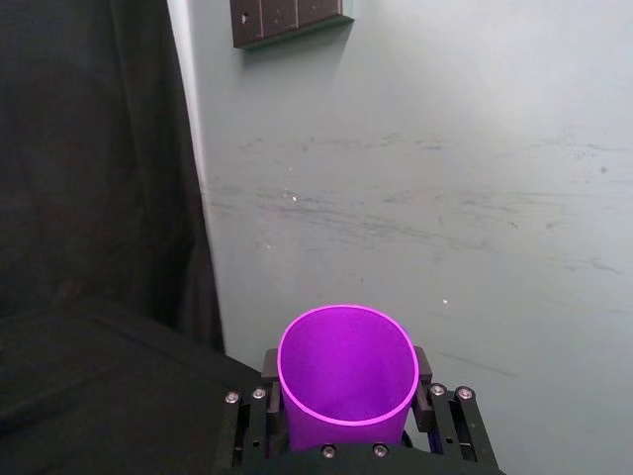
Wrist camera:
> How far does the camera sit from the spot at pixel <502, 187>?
52.8 cm.
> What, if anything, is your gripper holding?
My gripper is holding a bright purple cup.
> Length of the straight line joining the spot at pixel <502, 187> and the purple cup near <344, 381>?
44.8 cm.
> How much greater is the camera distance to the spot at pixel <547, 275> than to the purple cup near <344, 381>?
33.7 cm.
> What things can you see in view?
Purple cup, black gripper, black cloth, scuffed grey surface, dark block-like object at the top.
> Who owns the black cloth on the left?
I can't tell from the photo.
